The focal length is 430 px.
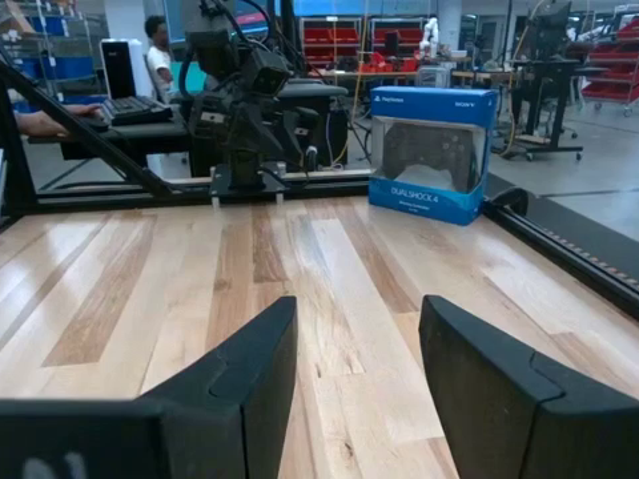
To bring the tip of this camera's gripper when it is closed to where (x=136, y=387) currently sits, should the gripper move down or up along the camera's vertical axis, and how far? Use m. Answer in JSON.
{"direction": "down", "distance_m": 0.102}

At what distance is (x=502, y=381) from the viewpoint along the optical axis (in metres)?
0.066

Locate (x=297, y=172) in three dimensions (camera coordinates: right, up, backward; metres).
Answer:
(-0.043, 0.130, -0.833)

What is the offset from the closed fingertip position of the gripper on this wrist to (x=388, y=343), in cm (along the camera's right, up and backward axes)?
(5.5, -7.8, -28.9)

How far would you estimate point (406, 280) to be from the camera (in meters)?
0.519

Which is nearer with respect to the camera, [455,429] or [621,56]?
[455,429]

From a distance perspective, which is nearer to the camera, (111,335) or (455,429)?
(455,429)

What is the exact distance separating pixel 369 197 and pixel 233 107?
29.4cm

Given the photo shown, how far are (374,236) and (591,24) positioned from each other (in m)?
4.952

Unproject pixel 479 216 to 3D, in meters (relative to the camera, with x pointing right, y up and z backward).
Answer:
(0.261, 0.038, -0.702)

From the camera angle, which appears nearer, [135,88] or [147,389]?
[147,389]

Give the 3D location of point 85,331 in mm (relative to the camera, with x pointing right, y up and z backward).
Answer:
(-229, -91, -413)

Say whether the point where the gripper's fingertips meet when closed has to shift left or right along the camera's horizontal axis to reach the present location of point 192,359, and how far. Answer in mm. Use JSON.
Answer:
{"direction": "left", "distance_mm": 122}

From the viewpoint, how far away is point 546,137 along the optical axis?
12.441 ft

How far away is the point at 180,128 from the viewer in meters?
1.183

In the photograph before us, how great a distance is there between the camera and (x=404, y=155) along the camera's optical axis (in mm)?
681

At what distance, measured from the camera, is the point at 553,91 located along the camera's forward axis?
144.14 inches

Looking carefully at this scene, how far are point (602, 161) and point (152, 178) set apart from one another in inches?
156.92

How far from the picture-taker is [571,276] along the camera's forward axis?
51.9cm

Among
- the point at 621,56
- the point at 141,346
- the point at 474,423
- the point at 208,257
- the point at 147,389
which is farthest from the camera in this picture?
the point at 621,56

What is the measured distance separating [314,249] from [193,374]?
0.530 metres

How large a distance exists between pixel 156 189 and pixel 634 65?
5298 millimetres

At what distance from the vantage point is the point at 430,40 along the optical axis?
402.2 centimetres

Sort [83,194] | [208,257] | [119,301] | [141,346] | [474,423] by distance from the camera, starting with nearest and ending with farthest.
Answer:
[474,423] < [141,346] < [119,301] < [208,257] < [83,194]

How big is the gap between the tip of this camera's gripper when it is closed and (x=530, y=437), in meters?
0.055

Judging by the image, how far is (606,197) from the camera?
2.936 meters

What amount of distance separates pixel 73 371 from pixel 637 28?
218.85 inches
